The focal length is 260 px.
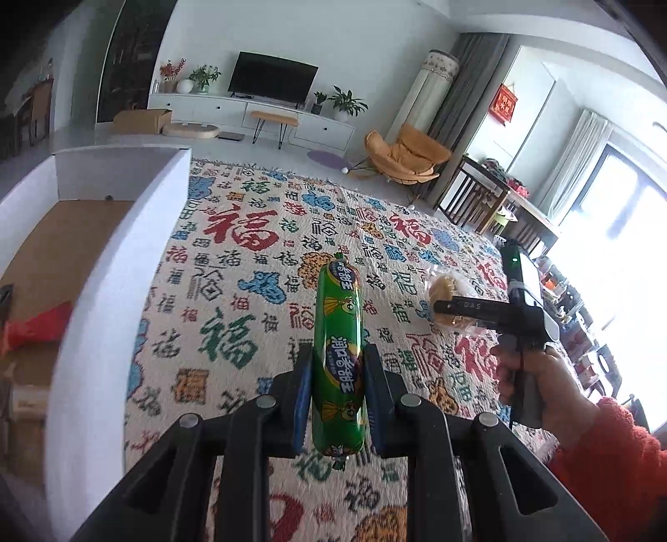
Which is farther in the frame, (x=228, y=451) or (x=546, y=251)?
(x=546, y=251)

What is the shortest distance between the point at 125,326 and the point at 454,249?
713 mm

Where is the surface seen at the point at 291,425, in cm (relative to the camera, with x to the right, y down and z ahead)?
(-1.3, 4.1, 6.8)

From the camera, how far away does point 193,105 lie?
6.202 feet

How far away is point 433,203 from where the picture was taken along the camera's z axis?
2598 mm

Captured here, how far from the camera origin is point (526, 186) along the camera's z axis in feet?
8.296

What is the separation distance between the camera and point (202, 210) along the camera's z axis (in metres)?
0.382

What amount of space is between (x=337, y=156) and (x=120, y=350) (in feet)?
9.792

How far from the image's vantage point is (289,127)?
7.636ft

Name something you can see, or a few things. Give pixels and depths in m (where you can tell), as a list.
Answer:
- red packet (37, 329)
- white box (124, 233): 0.160 m
- green wrapped sausage (337, 325): 0.113 m
- cardboard box (141, 121)
- orange chair (409, 154): 2.182 m
- patterned cloth (249, 259): 0.345 m

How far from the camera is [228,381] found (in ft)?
0.724

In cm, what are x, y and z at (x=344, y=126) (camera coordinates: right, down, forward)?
(8.5, -176.7, 244.4)

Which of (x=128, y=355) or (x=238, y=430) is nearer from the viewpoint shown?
(x=238, y=430)

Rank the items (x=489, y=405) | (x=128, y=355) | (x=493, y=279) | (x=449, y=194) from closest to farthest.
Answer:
(x=128, y=355) → (x=489, y=405) → (x=493, y=279) → (x=449, y=194)

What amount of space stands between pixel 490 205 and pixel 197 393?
244.6 cm

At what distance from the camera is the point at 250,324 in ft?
0.904

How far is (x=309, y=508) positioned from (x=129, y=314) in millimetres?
240

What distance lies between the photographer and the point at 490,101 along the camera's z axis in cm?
171.4
